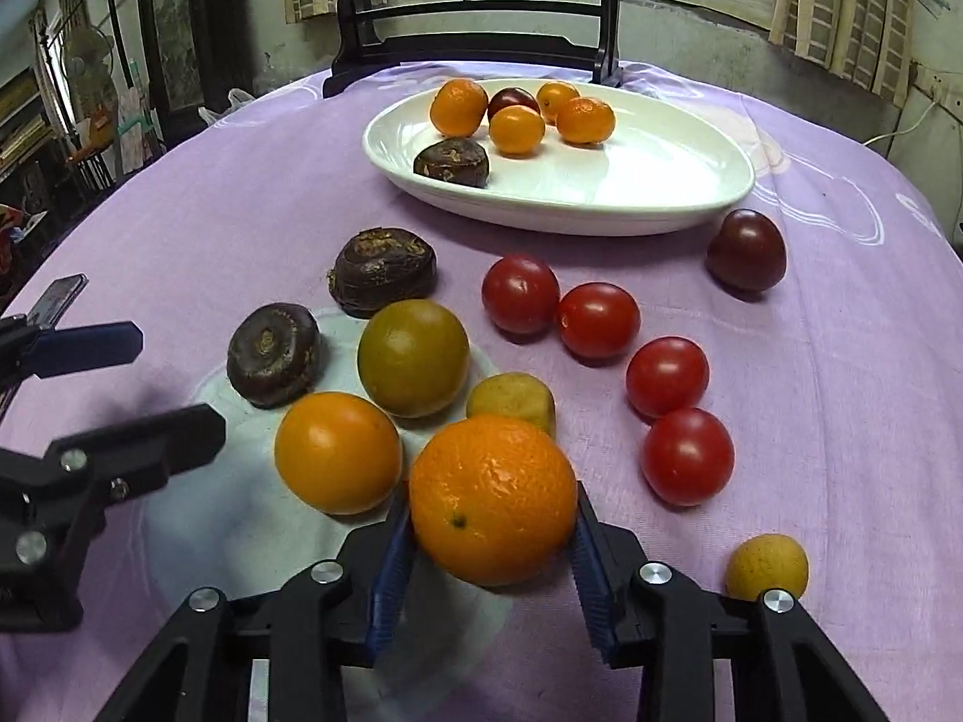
Operator: The smooth orange fruit at pixel 492,486 — depth? Use inches.
Robot: It's roughly 3.8 inches from the lens.
Operator: Estimate the true distance between the plate at pixel 669,171 and the small yellow fruit at pixel 768,561. Use inches.
Robot: 9.9 inches or so.
Operator: Camera distance of the small yellow fruit at pixel 768,561? Use inches.
Robot: 3.7 inches.
Operator: Judging by the image, how wide do you think the smooth orange fruit at pixel 492,486 is? Use inches.
Robot: It's about 1.7 inches across.
Operator: Checking: how far is the plate at pixel 669,171 from my camera right now? Use inches.
Robot: It's roughly 9.7 inches from the lens.
